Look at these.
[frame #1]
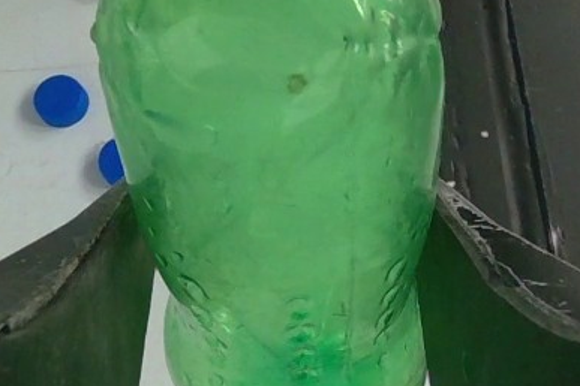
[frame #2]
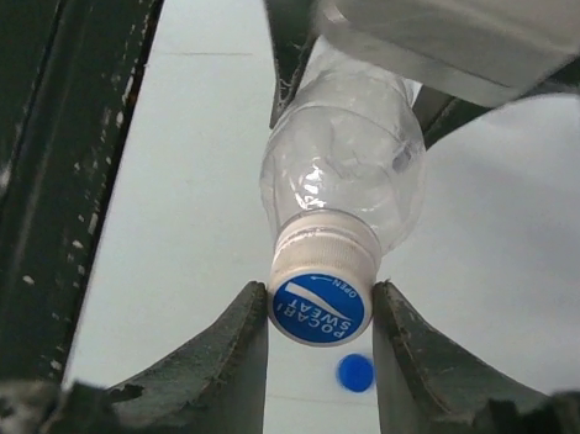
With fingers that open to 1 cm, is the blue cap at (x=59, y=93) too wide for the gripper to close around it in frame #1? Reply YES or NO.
YES
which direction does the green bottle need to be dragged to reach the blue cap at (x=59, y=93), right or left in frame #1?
Left
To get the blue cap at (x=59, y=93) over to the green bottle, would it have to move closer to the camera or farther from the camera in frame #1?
Closer
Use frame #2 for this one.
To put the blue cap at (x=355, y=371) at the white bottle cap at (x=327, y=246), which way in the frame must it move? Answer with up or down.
Up
